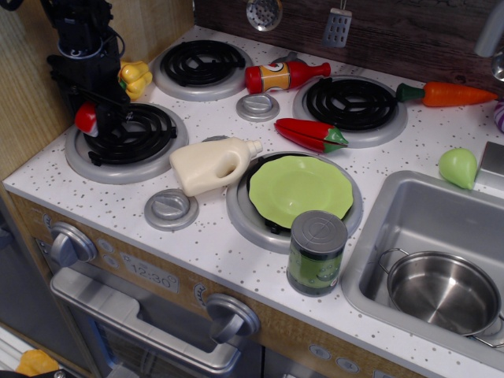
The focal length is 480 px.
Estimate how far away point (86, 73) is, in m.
0.45
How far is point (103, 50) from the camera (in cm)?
45.0
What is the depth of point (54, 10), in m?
0.41
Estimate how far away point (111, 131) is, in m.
0.52
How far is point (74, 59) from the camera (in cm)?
42.8
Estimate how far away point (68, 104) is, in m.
0.51
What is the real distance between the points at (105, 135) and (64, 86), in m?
0.06
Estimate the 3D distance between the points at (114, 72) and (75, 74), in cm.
4.2
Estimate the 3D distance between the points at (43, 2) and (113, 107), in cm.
11.7
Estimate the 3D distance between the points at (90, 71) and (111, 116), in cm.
5.2
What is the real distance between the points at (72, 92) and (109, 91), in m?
0.06
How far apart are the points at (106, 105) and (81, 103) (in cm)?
6.6
